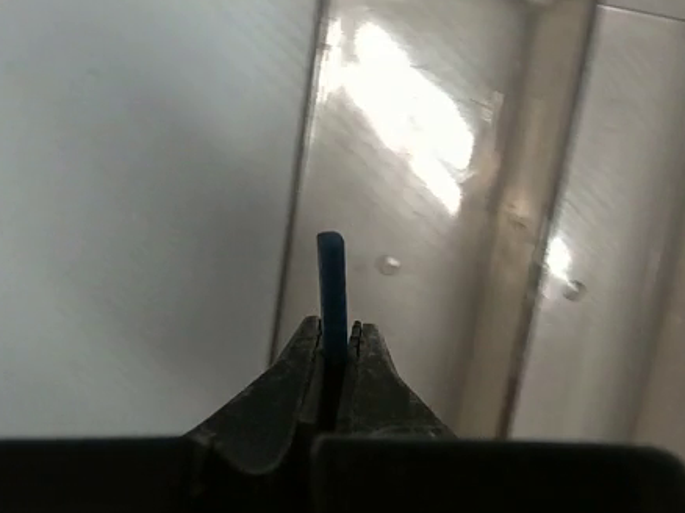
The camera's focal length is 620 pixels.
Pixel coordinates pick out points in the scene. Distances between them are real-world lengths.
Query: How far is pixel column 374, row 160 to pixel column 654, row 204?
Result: That's roughly 117 mm.
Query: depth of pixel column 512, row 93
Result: I'd estimate 237 mm.
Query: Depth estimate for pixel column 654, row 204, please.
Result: Pixel column 654, row 204 sits about 246 mm away.
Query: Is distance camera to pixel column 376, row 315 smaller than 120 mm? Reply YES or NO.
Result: NO
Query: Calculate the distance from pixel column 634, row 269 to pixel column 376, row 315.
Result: Around 110 mm, point to point.
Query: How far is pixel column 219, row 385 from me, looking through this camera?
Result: 256 mm from the camera.
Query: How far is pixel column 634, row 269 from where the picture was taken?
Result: Somewhere near 251 mm.
